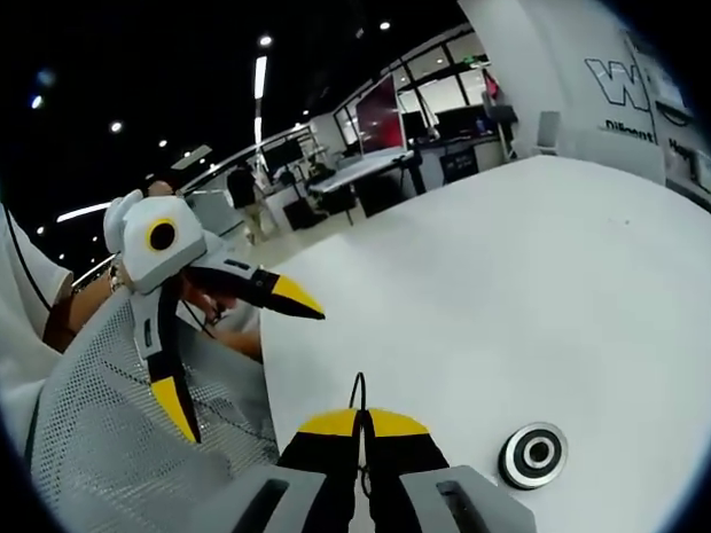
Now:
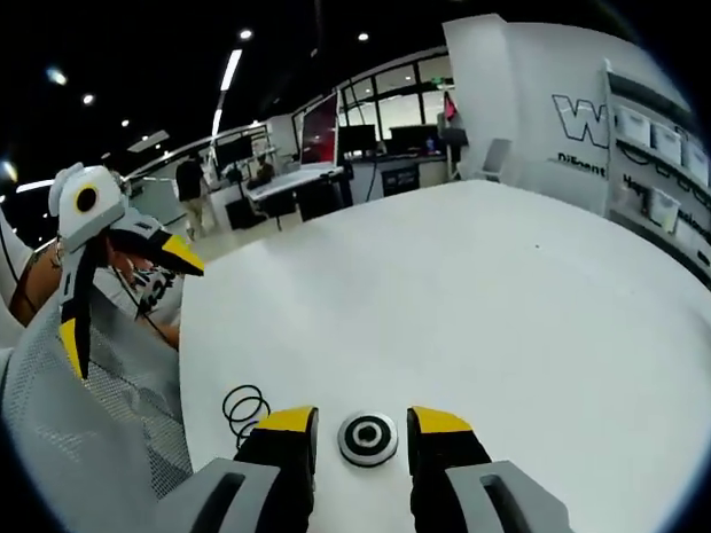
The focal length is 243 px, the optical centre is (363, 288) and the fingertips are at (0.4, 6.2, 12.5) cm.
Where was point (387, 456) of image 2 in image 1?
[551, 478]
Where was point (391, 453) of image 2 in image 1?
[556, 474]
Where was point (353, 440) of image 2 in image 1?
[523, 459]
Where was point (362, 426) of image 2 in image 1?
[535, 443]
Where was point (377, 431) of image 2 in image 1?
[550, 448]
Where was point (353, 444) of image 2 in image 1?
[522, 463]
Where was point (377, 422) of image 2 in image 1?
[550, 437]
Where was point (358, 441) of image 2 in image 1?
[528, 461]
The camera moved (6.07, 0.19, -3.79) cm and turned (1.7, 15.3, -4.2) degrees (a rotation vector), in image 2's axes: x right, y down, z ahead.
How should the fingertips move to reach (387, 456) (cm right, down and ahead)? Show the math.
Match in image 1: (551, 478)
Lens distortion: too large to triangulate
Estimated depth ≈ 13.2 cm
Right of the camera ≈ 1.6 cm
Down from the camera ≈ 11.0 cm
Offset = (right, down, depth) - fingertips = (1.6, 11.0, 13.2) - (0.4, 6.2, 12.5) = (1.2, 4.8, 0.7) cm
Between the fingers? no
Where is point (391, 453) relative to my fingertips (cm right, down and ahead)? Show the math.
Match in image 1: (556, 474)
Lens distortion: too large to triangulate
Estimated depth ≈ 13.5 cm
Right of the camera ≈ 1.9 cm
Down from the camera ≈ 11.0 cm
Offset = (right, down, depth) - fingertips = (1.9, 11.0, 13.5) - (0.4, 6.2, 12.5) = (1.5, 4.8, 1.0) cm
Between the fingers? no
